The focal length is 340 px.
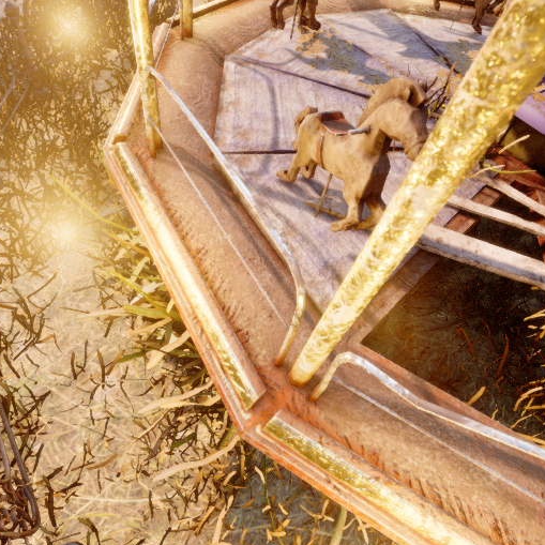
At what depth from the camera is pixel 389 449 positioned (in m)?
1.52

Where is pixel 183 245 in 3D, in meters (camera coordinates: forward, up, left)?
(1.91, 0.15, 0.50)

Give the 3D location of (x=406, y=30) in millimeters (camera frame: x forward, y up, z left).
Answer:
(5010, 3326, -1835)

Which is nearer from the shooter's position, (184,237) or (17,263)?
(184,237)

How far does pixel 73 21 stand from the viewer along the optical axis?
19.8 feet

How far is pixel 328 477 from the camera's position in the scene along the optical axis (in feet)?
4.61

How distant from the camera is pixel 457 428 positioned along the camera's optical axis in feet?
5.52

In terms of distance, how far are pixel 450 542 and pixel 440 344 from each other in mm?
2436

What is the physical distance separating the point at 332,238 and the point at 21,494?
8.37 feet

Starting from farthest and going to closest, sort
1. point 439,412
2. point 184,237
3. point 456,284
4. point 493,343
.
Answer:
point 456,284, point 493,343, point 184,237, point 439,412

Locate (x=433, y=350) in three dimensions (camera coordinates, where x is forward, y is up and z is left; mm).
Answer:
(3445, -787, -1594)

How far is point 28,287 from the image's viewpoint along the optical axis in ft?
11.7

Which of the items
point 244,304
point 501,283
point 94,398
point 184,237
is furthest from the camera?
point 501,283

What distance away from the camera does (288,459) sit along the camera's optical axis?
1.42 metres

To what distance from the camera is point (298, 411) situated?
1.55m

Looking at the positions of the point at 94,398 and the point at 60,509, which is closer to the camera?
the point at 60,509

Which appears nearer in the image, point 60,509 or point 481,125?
point 481,125

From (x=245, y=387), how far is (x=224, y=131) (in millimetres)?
2209

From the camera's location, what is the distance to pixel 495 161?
342 centimetres

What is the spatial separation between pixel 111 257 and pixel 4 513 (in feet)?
8.24

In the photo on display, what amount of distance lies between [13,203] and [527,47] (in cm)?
521

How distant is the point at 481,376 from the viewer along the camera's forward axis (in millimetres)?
3227

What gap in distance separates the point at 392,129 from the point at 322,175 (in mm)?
1183
